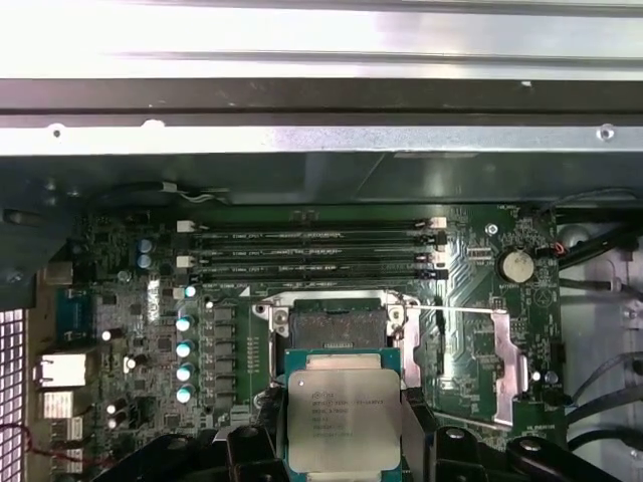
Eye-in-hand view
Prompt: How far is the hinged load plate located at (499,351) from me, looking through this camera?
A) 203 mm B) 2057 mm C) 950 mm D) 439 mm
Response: A

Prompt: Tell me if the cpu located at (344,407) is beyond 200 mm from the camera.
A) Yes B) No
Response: B

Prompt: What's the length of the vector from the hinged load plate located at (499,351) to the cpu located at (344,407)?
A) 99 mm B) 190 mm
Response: A

